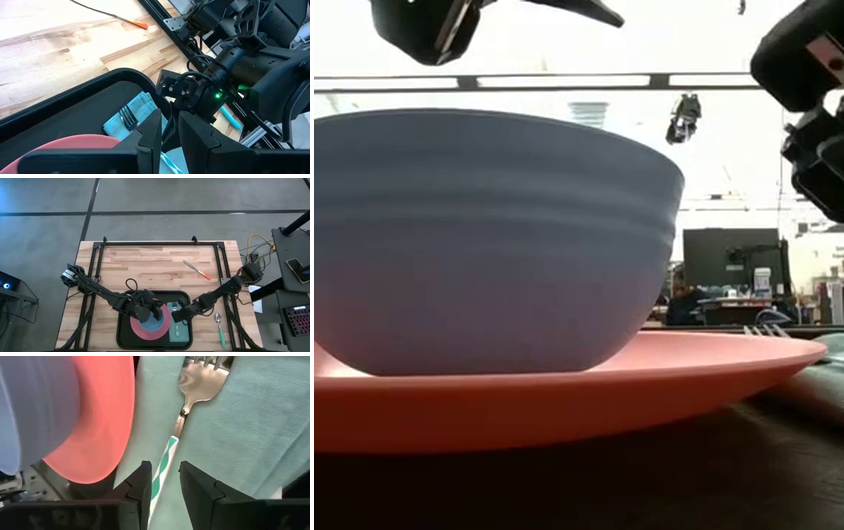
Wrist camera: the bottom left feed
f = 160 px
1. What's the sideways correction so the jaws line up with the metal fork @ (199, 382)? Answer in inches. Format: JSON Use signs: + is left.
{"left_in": -0.7}
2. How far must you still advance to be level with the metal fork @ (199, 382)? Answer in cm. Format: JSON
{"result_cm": 0.5}
